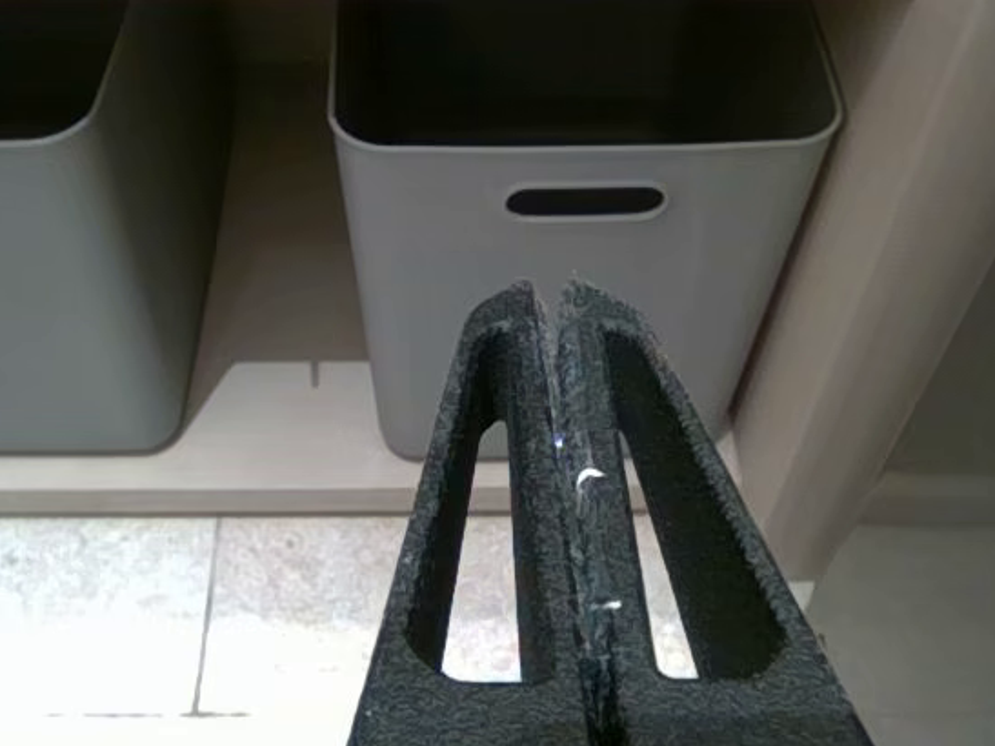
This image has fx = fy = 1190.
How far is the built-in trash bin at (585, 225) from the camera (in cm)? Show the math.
Real span ≈ 23.5 cm
Opposite edges: (350, 225), (795, 225)
Span in the image = 795 - 350 = 445 px
Distance = focal length · real span / span in the image = 1190 · 23.5 / 445 = 62.8 cm
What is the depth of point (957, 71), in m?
0.470
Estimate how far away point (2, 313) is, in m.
0.681
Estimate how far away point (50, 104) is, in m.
0.893
